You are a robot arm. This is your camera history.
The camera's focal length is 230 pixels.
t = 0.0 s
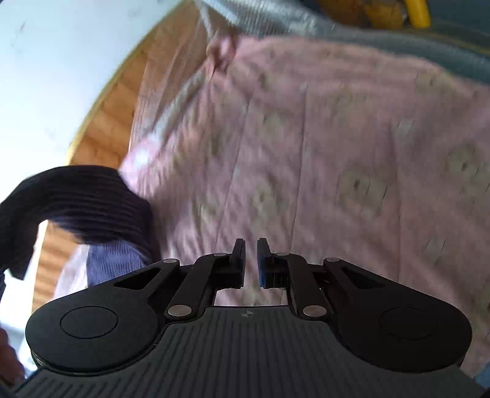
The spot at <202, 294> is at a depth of 2.7 in.
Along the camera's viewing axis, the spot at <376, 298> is 2.4 in out.
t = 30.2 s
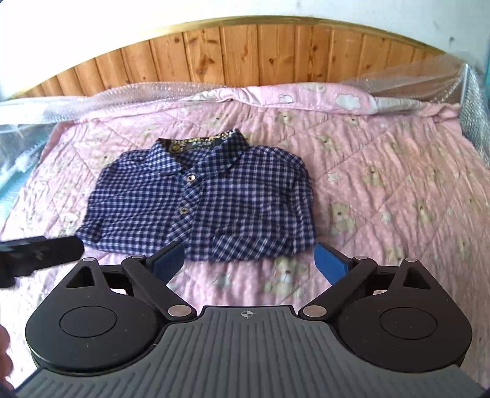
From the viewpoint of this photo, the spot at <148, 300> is 2.7 in away.
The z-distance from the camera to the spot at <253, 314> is 2.4 in.
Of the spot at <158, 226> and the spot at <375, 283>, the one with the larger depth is the spot at <158, 226>.
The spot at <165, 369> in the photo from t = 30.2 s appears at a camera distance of 1.6 in.
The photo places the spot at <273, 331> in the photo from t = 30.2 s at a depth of 2.1 in.
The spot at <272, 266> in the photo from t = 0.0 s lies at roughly 3.8 in from the camera.
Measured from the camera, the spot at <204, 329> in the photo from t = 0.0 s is 2.1 in away.
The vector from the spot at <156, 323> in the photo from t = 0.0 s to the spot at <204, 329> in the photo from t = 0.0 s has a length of 0.5 in.
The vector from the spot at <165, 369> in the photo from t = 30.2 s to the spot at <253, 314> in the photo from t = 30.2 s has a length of 1.2 in.
